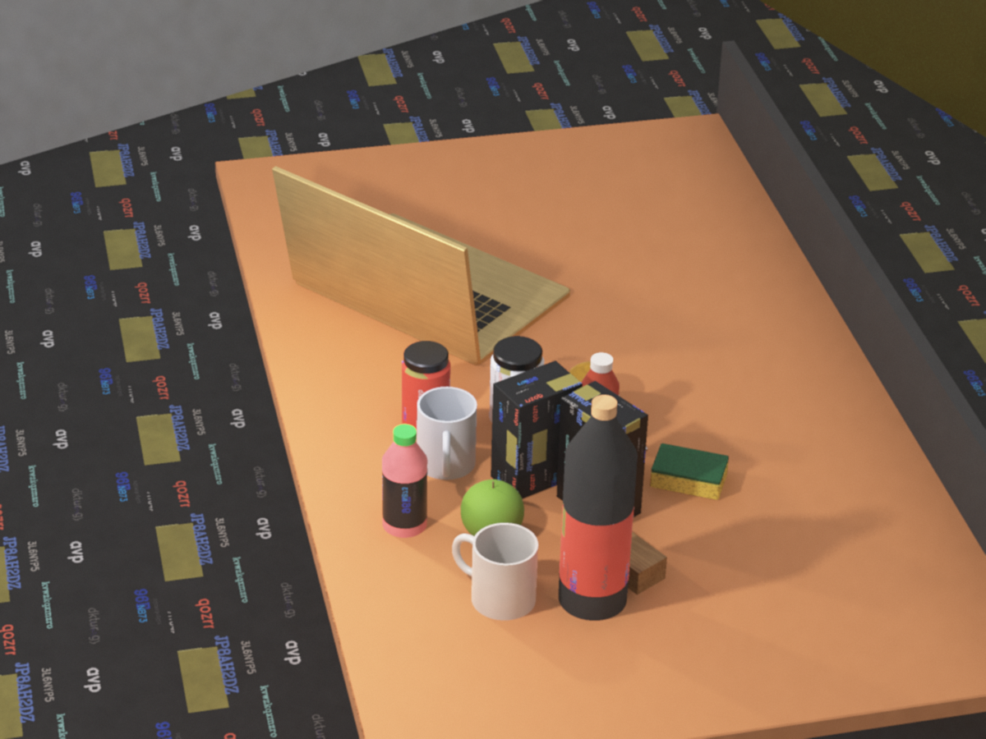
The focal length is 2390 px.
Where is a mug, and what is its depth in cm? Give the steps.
Position in the image: (448, 432)
Edges: (417, 433), (476, 433)
Size in pixels = 476 − 417 = 59 px
True size ≈ 7.8 cm
Distance from the camera = focal length × true size ÷ size in pixels = 2390 × 7.8 ÷ 59 = 316.0 cm
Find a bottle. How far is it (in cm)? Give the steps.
Position in the image: (597, 516)
Edges: (563, 505), (633, 510)
Size in pixels = √((633 − 563)² + (510 − 505)²) = 70 px
True size ≈ 8.6 cm
Distance from the camera = focal length × true size ÷ size in pixels = 2390 × 8.6 ÷ 70 = 293.6 cm
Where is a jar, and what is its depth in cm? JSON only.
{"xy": [422, 375], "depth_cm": 325.0}
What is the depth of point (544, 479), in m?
3.206
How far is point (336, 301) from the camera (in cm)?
356.9
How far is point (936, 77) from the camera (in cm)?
581.1
